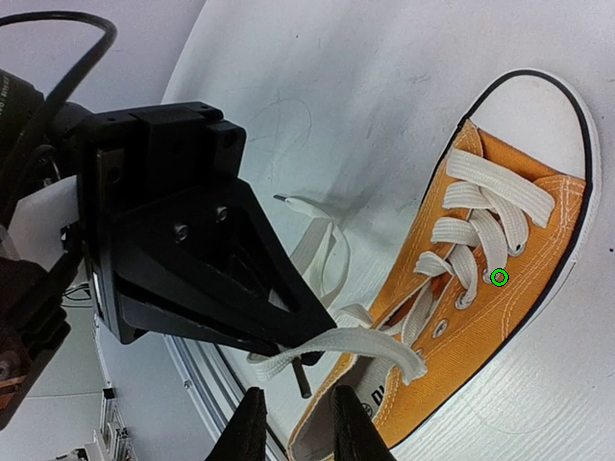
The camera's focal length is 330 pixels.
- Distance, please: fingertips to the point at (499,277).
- ~3.8 inches
